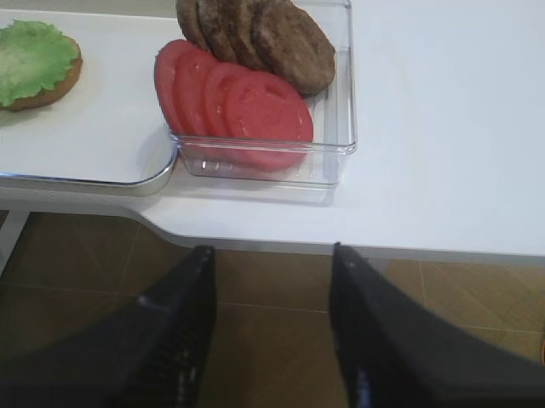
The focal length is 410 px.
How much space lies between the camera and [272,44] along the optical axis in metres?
0.341

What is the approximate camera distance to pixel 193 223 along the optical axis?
308 millimetres

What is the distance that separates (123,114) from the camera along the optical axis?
371mm

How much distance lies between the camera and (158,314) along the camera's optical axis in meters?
0.078

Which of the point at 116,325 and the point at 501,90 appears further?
the point at 501,90

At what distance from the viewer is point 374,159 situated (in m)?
0.348

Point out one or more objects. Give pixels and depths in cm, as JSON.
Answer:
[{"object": "patties", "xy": [273, 33], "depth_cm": 35.0}]

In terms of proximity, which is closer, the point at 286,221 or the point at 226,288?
the point at 286,221

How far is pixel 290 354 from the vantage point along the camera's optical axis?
1.081 m

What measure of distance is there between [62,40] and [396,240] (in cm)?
35.3

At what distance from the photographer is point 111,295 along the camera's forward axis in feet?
3.820

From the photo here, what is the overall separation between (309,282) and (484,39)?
2.852 feet

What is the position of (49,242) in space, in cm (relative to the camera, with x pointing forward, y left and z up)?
(126.5, 68.0, -15.6)

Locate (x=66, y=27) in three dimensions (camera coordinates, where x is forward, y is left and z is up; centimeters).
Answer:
(44.7, 22.2, 17.5)

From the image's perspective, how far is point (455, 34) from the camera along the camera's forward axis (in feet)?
1.483

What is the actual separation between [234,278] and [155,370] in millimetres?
1161

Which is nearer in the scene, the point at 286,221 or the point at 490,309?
the point at 286,221

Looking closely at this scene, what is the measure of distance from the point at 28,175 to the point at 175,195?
0.104 meters
